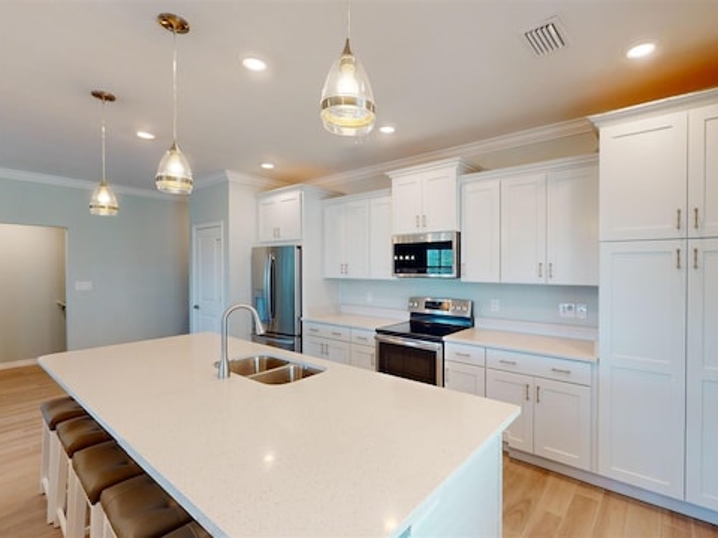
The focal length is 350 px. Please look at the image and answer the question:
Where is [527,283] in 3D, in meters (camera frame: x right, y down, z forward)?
(1.38, 0.12, 2.70)

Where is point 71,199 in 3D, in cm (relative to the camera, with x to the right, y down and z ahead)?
(-376, -93, 522)

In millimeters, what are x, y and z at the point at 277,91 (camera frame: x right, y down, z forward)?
(-511, -1165, 2404)

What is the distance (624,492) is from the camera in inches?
81.3

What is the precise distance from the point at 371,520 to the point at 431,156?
337 cm

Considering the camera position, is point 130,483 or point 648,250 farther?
point 648,250

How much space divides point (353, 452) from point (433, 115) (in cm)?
241

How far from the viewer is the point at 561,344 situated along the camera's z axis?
8.26 ft

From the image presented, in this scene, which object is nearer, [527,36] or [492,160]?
[527,36]

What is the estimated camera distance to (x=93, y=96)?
2.61 metres

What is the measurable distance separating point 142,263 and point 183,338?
358cm

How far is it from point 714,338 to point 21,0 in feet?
12.1

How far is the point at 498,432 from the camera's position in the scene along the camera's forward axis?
1.23m

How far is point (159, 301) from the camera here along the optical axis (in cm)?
609

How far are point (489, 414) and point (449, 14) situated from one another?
175cm

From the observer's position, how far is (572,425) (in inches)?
87.7

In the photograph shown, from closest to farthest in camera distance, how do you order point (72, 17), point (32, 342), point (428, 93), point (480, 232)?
point (72, 17)
point (428, 93)
point (480, 232)
point (32, 342)

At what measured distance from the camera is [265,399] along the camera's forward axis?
62.1 inches

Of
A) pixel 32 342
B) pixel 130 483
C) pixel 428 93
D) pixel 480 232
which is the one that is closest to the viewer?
pixel 130 483

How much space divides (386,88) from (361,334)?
2.25 metres

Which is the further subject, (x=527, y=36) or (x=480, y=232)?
(x=480, y=232)

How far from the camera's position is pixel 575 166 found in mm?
2438

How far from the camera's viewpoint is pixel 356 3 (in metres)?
1.55
